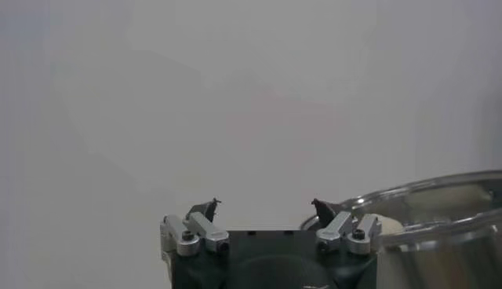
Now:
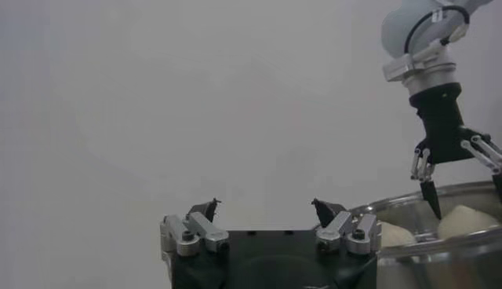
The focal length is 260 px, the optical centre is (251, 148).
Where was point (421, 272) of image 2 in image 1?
[409, 260]
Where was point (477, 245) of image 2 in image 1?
[463, 232]
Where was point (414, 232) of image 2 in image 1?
[404, 223]
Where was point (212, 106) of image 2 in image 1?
[203, 100]
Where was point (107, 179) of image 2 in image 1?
[97, 174]
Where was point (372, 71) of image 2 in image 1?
[363, 65]
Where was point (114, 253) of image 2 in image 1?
[104, 248]
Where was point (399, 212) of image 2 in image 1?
[390, 204]
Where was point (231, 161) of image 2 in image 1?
[223, 155]
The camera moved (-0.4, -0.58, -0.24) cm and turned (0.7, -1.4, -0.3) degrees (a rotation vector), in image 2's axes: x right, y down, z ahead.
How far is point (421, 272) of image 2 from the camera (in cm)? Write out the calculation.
In image 1: (409, 260)
Lens distortion: small
Without the rotation = (409, 260) rotated by (-0.7, 1.4, 0.3) degrees = (418, 266)
Disparity in y = 266 - 272 = -6 px, too small to triangulate
Estimated depth ~ 22.7 cm
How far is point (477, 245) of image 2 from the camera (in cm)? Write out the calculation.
In image 1: (463, 232)
Lens distortion: small
Without the rotation = (463, 232) rotated by (-0.7, 1.4, 0.3) degrees = (474, 238)
Disparity in y = 238 - 245 = -7 px, too small to triangulate
Estimated depth ~ 21.4 cm
